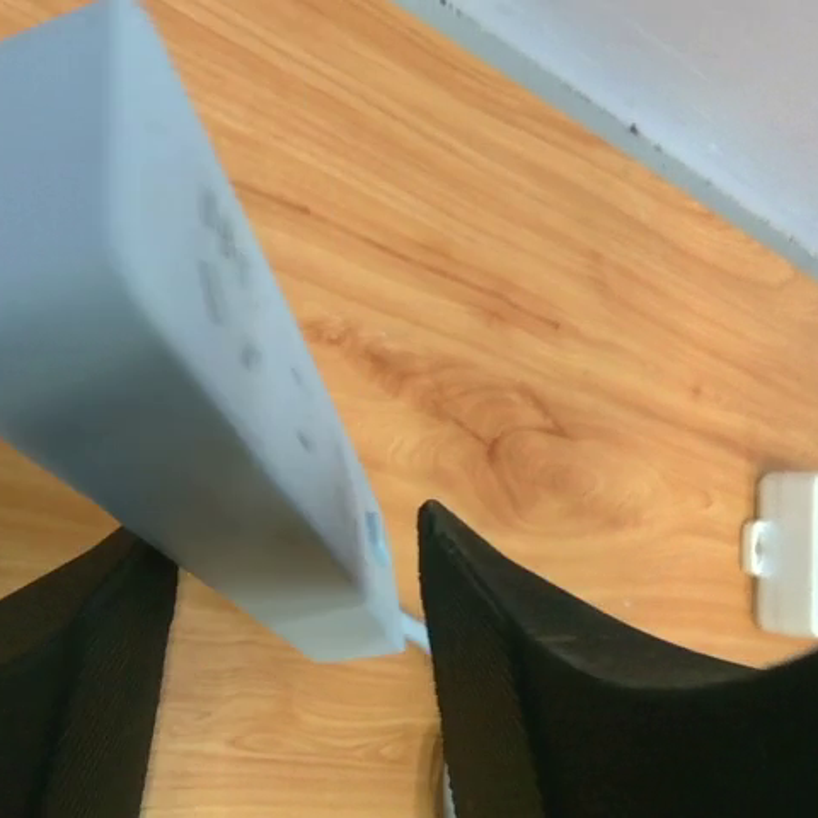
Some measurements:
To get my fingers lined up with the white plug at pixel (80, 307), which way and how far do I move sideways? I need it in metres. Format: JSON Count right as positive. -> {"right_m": -0.016}
